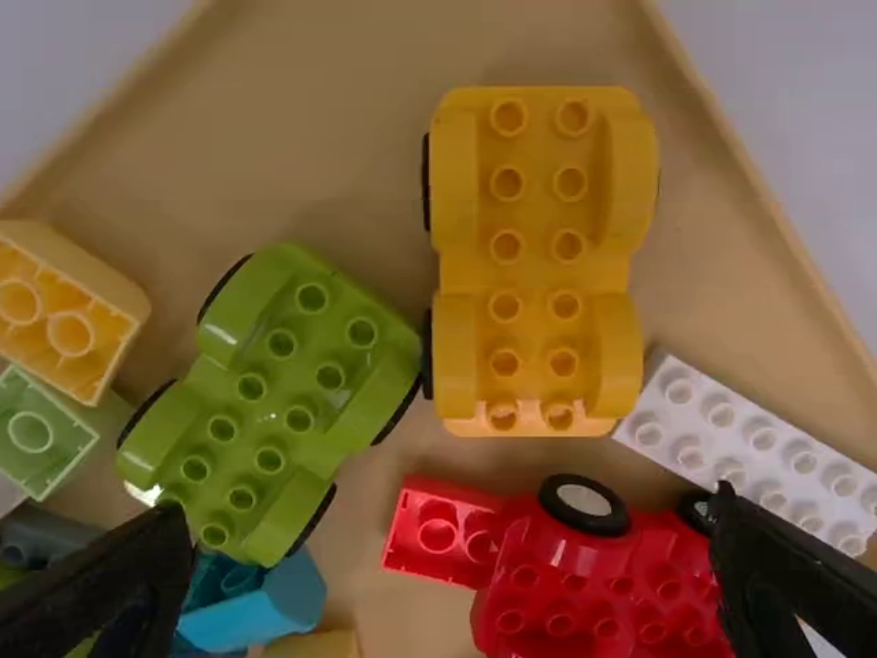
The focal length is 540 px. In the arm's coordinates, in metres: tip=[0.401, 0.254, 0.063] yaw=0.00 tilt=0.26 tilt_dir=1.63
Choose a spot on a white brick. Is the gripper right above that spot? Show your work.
White brick: at (752, 444)
Spot straight below the gripper: (455, 423)
Error right in the picture ≈ 0.094 m
Error up in the picture ≈ -0.016 m
Picture right, in the arm's axes = (cos(yaw), sin(yaw)) = (cos(0.00), sin(0.00)) = (1.000, 0.000)
Picture up, in the arm's axes = (-sin(yaw), cos(yaw)) = (0.000, 1.000)
Move = error right × picture right + error up × picture up = 0.094 × (1.000, 0.000) + (-0.016) × (0.000, 1.000) = (0.094, -0.016) m
New position = tip + move = (0.401, 0.254) + (0.094, -0.016) = (0.495, 0.238) m
Distance to move = √(0.094² + (-0.016)²) = 0.095 m
Lined up (within 0.02 m)? 0.095 ≥ 0.02, so no
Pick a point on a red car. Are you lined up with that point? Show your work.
Red car: at (589, 576)
Spot straight below the gripper: (455, 423)
Error right in the picture ≈ 0.037 m
Error up in the picture ≈ -0.043 m
Picture right, in the arm's axes = (cos(yaw), sin(yaw)) = (cos(0.00), sin(0.00)) = (1.000, 0.000)
Picture up, in the arm's axes = (-sin(yaw), cos(yaw)) = (0.000, 1.000)
Move = error right × picture right + error up × picture up = 0.037 × (1.000, 0.000) + (-0.043) × (0.000, 1.000) = (0.037, -0.043) m
New position = tip + move = (0.401, 0.254) + (0.037, -0.043) = (0.438, 0.211) m
Distance to move = √(0.037² + (-0.043)²) = 0.057 m
Lined up (within 0.02 m)? 0.057 ≥ 0.02, so no
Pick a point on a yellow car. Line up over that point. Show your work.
Yellow car: at (539, 261)
Spot straight below the gripper: (455, 423)
Error right in the picture ≈ 0.023 m
Error up in the picture ≈ 0.043 m
Picture right, in the arm's axes = (cos(yaw), sin(yaw)) = (cos(0.00), sin(0.00)) = (1.000, 0.000)
Picture up, in the arm's axes = (-sin(yaw), cos(yaw)) = (0.000, 1.000)
Move = error right × picture right + error up × picture up = 0.023 × (1.000, 0.000) + 0.043 × (0.000, 1.000) = (0.023, 0.043) m
New position = tip + move = (0.401, 0.254) + (0.023, 0.043) = (0.424, 0.297) m
Distance to move = √(0.023² + 0.043²) = 0.049 m
Lined up before moving (within 0.02 m)? 0.049 ≥ 0.02, so no
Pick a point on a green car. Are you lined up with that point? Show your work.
Green car: at (276, 399)
Spot straight below the gripper: (455, 423)
Error right in the picture ≈ -0.051 m
Error up in the picture ≈ 0.004 m
Picture right, in the arm's axes = (cos(yaw), sin(yaw)) = (cos(0.00), sin(0.00)) = (1.000, 0.000)
Picture up, in the arm's axes = (-sin(yaw), cos(yaw)) = (0.000, 1.000)
Move = error right × picture right + error up × picture up = -0.051 × (1.000, 0.000) + 0.004 × (0.000, 1.000) = (-0.051, 0.004) m
New position = tip + move = (0.401, 0.254) + (-0.051, 0.004) = (0.350, 0.258) m
Distance to move = √((-0.051)² + 0.004²) = 0.051 m
Lined up (within 0.02 m)? 0.051 ≥ 0.02, so no
